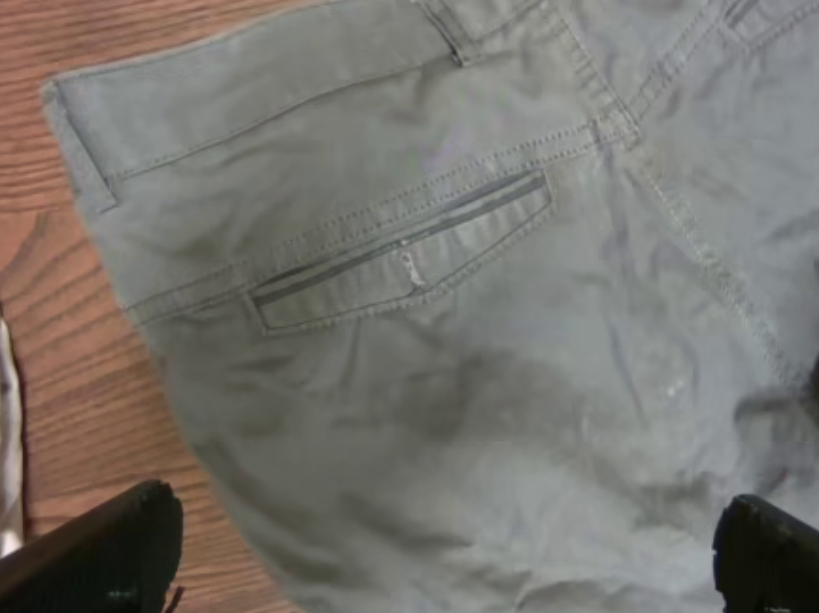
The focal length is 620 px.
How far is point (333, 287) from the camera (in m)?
0.273
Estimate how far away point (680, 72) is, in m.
0.276
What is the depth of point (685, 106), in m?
0.279
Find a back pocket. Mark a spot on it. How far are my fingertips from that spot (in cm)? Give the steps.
Where the fingertips would meet: pixel (448, 516), depth ≈ 9.5 cm
Back pocket: pixel (399, 270), depth ≈ 27.5 cm
Forward = object depth − fingertip depth = 27.5 − 9.5 = 18.0 cm
Right of the fingertips ≈ -2.4 cm
Down from the fingertips ≈ -4.7 cm
Straight-line distance = √(forward² + right² + down²) = √(18.0² + (-2.4)² + (-4.7)²) = 18.8 cm
